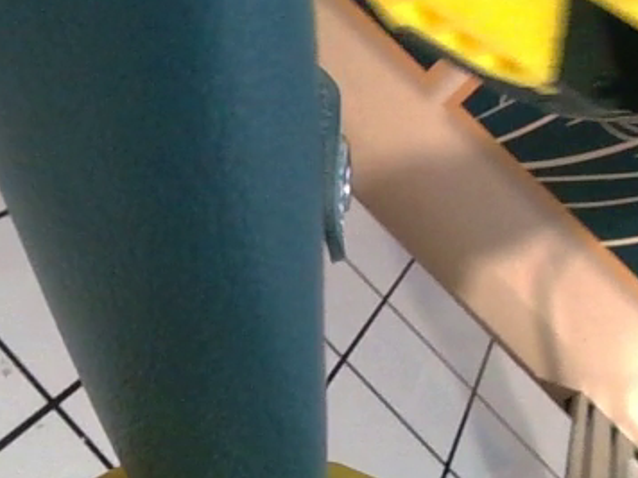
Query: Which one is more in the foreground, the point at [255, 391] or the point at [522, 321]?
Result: point at [255, 391]
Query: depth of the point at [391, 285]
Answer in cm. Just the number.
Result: 60.4
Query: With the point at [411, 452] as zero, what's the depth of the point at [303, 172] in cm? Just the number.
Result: -43.0
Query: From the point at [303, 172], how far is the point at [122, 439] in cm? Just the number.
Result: 2.6
